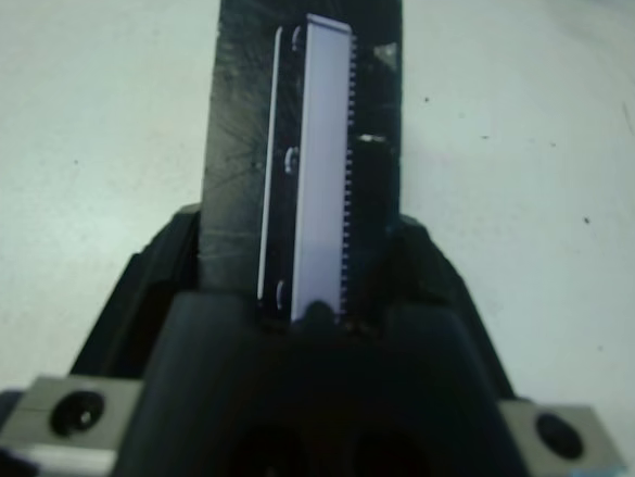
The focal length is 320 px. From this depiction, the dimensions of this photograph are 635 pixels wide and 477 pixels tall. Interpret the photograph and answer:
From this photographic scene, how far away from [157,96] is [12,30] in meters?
0.06

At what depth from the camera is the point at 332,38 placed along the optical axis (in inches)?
3.71

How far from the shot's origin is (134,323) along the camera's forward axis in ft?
0.21

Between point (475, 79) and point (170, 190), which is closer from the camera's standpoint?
point (170, 190)

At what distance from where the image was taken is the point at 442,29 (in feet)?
0.53

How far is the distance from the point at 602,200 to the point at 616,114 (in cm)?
6.0

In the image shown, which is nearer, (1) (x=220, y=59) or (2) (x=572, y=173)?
(1) (x=220, y=59)

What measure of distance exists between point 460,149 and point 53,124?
0.510 feet

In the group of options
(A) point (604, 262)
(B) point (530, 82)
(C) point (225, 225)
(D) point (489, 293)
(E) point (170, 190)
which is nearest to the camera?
(C) point (225, 225)

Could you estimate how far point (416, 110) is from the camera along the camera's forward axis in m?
0.14

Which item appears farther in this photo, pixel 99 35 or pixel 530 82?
pixel 530 82

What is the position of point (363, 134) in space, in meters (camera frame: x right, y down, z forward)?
(0.013, -0.030, 0.093)

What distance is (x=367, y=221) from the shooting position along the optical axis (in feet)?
0.30

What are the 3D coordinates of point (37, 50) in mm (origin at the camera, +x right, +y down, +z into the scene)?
(-101, -68, 107)

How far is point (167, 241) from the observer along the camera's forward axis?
0.08m

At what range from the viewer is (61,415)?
4.6cm

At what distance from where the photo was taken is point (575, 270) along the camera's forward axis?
14.1 centimetres

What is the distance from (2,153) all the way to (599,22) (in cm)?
31.5

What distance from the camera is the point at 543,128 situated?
0.16 meters

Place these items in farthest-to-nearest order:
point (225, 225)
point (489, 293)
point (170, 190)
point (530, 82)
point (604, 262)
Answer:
point (530, 82), point (604, 262), point (489, 293), point (170, 190), point (225, 225)

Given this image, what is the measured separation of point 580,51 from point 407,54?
114 mm

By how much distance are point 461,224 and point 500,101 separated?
0.231ft

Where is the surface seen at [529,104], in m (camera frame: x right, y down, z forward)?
(0.102, -0.065, 0.162)
